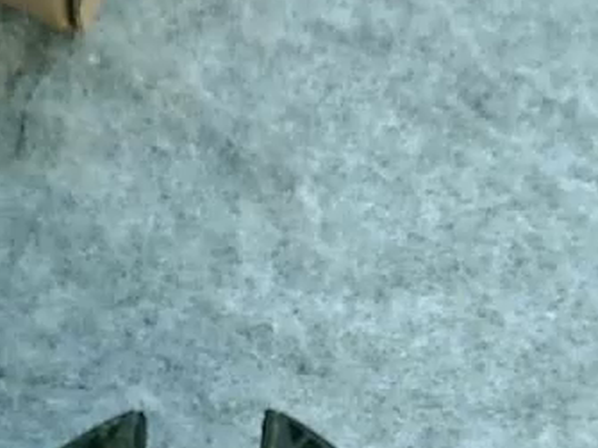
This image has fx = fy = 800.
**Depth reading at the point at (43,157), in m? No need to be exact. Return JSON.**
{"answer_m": 0.13}

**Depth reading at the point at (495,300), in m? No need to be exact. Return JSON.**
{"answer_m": 0.15}

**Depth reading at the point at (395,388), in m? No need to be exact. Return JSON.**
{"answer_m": 0.14}

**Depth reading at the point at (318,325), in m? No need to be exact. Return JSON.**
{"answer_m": 0.14}

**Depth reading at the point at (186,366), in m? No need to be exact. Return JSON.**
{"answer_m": 0.13}

